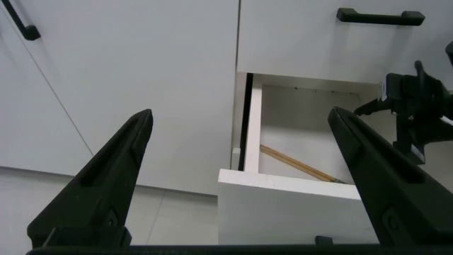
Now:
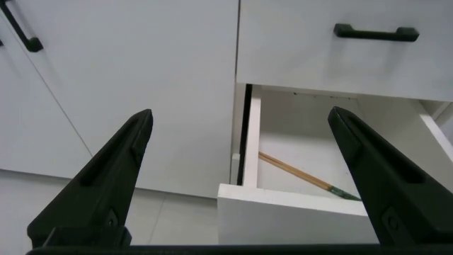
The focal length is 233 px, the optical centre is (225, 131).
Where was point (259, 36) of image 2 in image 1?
[260, 22]
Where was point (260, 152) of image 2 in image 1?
[261, 145]
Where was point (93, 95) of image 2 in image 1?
[92, 86]
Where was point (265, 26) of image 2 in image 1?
[267, 11]
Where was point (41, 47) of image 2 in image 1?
[38, 36]
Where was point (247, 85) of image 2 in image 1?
[248, 75]
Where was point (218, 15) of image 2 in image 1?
[218, 0]
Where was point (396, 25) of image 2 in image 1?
[400, 10]
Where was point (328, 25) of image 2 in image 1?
[331, 10]
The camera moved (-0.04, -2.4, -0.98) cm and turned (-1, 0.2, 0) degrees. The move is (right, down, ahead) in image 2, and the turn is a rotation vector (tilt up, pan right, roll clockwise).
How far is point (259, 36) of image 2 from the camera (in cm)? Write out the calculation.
Same point in image 1: (260, 22)
Lens distortion: small
Corrected for the turn = (260, 22) rotated by (1, -0.2, 0) degrees = (259, 17)
Parallax in y = 17 - 36 = -19 px
Pixels from centre = 17 - 131 = -114 px
Depth = (focal length * move down - pixels from centre * move ahead) / parallax = (233 * (-2.4) - (-114) * (-0.98)) / (-19) = (-559.2 - 111.72) / (-19) = -670.92 / (-19) = 35.3 cm
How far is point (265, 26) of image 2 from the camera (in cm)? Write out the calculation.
Same point in image 1: (267, 11)
Lens distortion: small
Corrected for the turn = (267, 11) rotated by (1, -0.2, 0) degrees = (267, 6)
Parallax in y = 6 - 26 = -20 px
Pixels from centre = 6 - 131 = -125 px
Depth = (focal length * move down - pixels from centre * move ahead) / parallax = (233 * (-2.4) - (-125) * (-0.98)) / (-20) = (-559.2 - 122.5) / (-20) = -681.7 / (-20) = 34.1 cm
